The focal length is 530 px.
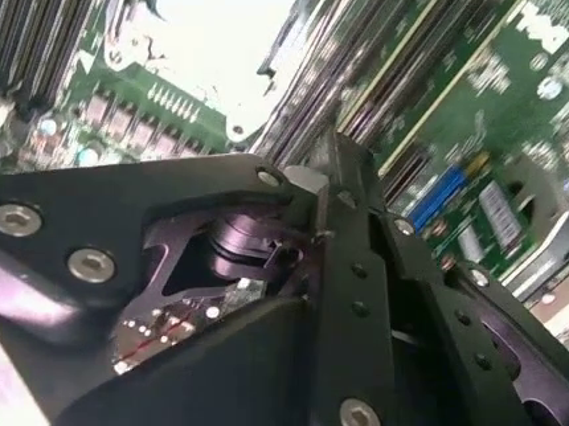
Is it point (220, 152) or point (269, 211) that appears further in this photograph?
point (220, 152)

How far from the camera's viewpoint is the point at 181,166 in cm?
10.7

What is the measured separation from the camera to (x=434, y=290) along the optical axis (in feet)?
0.340

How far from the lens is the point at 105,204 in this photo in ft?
0.284

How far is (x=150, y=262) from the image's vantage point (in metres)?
0.100

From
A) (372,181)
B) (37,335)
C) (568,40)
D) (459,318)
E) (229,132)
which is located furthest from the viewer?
(229,132)

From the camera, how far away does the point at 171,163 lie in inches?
4.19

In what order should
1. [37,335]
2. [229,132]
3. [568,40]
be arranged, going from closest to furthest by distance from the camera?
[37,335] < [568,40] < [229,132]

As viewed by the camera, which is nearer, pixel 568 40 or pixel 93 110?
pixel 568 40

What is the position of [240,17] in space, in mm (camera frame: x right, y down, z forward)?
(-16, -71, 188)

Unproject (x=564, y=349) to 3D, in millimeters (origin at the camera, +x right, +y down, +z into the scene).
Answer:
(60, 30, 111)

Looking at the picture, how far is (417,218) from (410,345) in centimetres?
13.4

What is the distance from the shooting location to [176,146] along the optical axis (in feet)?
0.737

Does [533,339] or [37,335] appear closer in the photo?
[37,335]

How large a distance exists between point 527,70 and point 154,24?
141mm

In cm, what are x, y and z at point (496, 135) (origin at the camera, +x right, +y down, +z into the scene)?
(8.6, -3.1, 20.7)

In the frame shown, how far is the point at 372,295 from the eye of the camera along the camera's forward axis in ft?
0.301

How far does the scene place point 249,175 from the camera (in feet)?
0.382

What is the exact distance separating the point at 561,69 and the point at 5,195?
0.626ft

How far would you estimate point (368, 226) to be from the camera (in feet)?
0.401

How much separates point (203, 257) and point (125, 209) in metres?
0.029

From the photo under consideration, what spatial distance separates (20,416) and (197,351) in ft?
0.077

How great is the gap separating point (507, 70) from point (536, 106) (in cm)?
2.0
